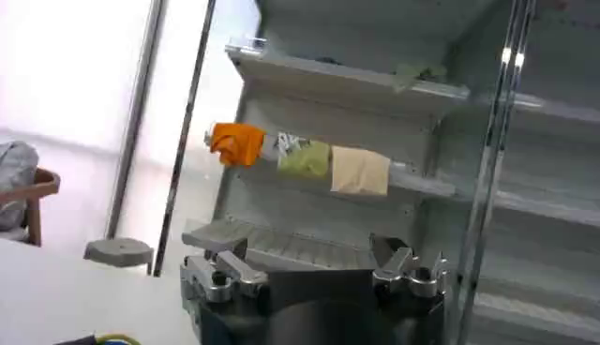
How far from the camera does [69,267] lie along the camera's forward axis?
0.531 meters

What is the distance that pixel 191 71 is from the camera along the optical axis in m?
1.776

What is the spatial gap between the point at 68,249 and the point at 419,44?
227.0 centimetres

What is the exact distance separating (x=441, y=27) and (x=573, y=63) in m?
0.511

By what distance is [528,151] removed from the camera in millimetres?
1354

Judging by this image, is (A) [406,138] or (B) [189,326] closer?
(B) [189,326]

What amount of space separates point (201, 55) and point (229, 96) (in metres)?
0.333

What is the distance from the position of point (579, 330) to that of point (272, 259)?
101.1 centimetres

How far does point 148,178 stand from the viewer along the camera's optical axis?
5.893ft

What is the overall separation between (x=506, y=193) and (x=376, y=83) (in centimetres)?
57.9

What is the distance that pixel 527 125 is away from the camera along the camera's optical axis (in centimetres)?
121.6

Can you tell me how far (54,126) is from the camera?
1876 millimetres

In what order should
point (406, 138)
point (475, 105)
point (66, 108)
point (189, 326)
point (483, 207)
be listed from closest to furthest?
point (189, 326), point (483, 207), point (475, 105), point (406, 138), point (66, 108)

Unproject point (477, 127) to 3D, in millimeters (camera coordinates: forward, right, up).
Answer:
(989, 558, 161)

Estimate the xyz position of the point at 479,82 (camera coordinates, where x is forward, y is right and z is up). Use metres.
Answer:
(1.046, 0.598, 0.324)

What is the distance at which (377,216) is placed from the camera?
1.427 m

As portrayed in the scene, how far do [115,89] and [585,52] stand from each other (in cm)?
228.6

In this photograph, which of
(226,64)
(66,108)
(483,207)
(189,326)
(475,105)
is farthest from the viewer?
(66,108)

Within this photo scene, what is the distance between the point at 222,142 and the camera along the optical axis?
1111 millimetres

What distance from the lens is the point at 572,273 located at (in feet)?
4.398

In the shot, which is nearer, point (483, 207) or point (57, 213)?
point (483, 207)

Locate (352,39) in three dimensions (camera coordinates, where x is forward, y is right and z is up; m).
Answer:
(1.464, 0.229, 0.655)

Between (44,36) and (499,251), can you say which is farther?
(44,36)
